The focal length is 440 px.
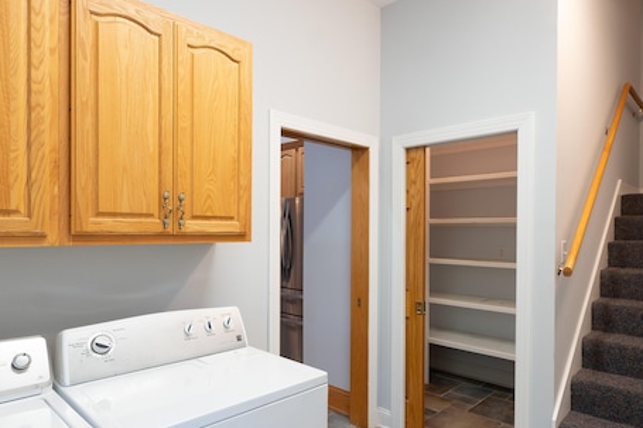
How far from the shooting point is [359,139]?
10.0 ft

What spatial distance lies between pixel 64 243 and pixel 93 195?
178mm

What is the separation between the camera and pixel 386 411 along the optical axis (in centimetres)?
313

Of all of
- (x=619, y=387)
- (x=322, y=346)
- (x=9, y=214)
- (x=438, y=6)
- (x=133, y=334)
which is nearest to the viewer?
(x=9, y=214)

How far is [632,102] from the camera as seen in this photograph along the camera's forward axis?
3.85 m

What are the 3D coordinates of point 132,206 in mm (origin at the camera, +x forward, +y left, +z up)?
(1613, 661, 22)

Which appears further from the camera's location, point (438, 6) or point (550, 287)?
point (438, 6)

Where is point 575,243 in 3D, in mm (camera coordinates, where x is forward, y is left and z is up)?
(2321, -1390, -163)

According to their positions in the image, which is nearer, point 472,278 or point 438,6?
point 438,6

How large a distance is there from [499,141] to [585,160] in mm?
1185

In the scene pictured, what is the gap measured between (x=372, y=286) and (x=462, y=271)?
152cm

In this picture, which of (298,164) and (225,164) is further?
(298,164)

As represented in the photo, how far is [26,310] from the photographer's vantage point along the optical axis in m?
1.70

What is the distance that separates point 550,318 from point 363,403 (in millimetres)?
1478

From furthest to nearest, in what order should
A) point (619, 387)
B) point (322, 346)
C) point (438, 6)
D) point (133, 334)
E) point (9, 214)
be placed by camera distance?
point (322, 346), point (438, 6), point (619, 387), point (133, 334), point (9, 214)

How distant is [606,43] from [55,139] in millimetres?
3595

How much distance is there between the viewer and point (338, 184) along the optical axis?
341 centimetres

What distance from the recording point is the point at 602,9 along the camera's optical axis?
10.3 feet

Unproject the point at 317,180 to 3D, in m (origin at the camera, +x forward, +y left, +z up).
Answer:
(3.59, 0.03, 0.27)

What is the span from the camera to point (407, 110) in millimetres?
3082

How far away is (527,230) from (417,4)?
1723 mm

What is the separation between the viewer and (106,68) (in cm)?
157

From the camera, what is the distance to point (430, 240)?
4.50m
